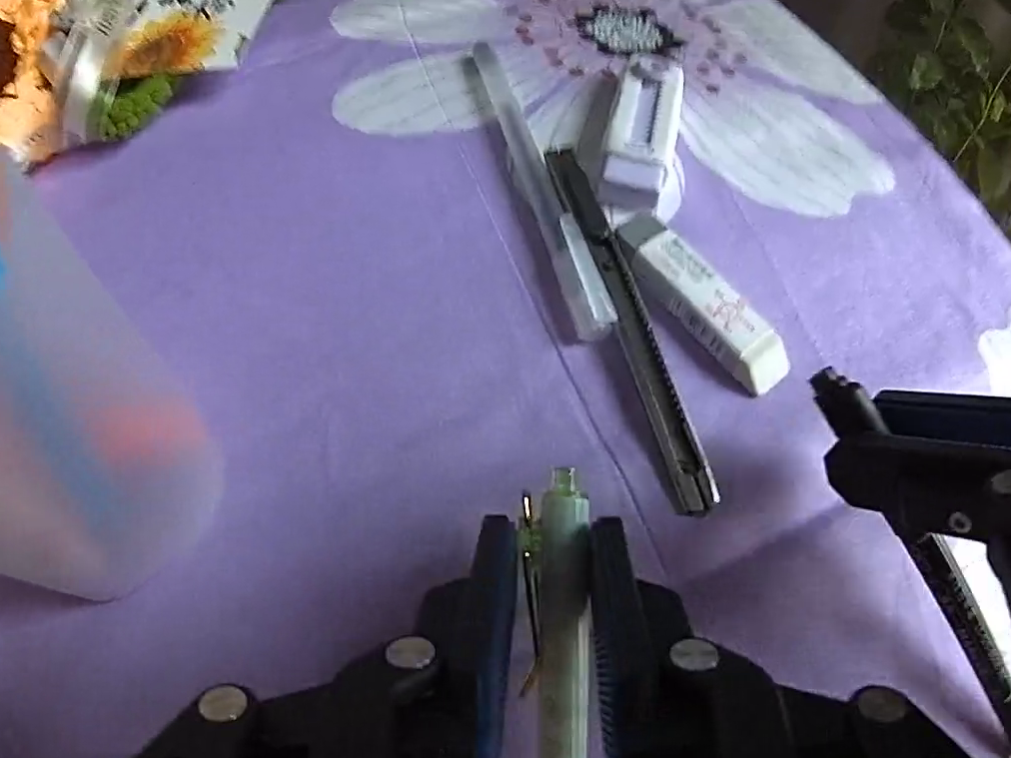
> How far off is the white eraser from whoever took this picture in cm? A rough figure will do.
17 centimetres
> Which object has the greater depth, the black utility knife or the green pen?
the black utility knife
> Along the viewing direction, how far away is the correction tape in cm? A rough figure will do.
20 centimetres
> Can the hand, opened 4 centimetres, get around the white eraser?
yes
